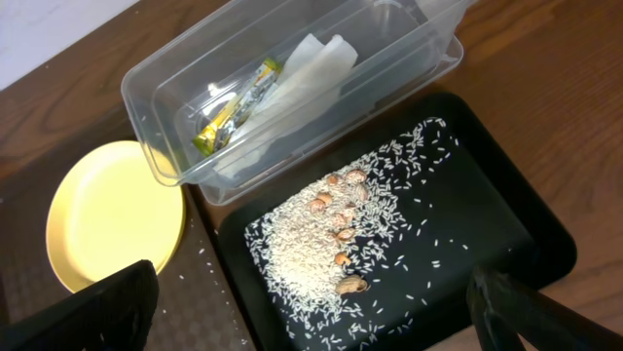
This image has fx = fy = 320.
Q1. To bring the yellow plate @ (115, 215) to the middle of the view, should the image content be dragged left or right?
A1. right

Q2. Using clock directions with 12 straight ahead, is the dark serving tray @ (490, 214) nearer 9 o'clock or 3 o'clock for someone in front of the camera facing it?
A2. 9 o'clock

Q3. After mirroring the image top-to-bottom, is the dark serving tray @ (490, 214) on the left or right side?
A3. right

